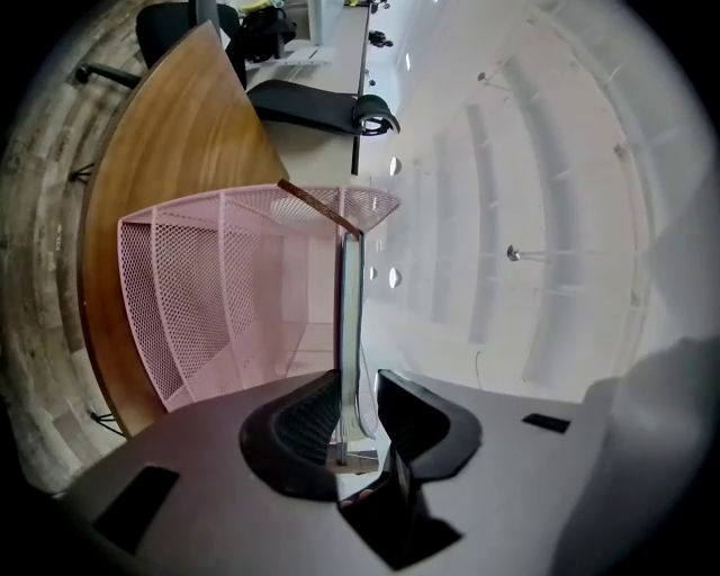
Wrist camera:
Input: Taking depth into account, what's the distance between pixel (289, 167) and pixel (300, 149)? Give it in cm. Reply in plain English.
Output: Looks like 9.7 centimetres.
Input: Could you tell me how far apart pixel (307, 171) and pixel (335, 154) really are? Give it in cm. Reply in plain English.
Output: I'd say 14.3 centimetres.
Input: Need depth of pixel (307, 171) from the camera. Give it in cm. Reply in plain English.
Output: 60.8 centimetres or so.
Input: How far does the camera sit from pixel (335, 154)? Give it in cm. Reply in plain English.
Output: About 61.5 centimetres from the camera.
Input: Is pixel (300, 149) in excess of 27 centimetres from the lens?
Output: Yes
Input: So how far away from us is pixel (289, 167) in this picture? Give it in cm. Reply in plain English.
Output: I'd say 58.9 centimetres.
